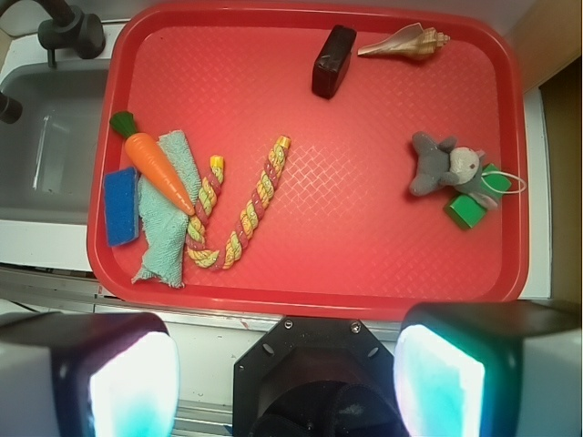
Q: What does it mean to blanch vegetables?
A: boil briefly, then chill in ice water
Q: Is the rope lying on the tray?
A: Yes, it is.
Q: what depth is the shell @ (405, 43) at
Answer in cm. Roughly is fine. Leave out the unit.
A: 28
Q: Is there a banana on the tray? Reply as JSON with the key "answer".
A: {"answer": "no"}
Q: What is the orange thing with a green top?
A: a toy carrot
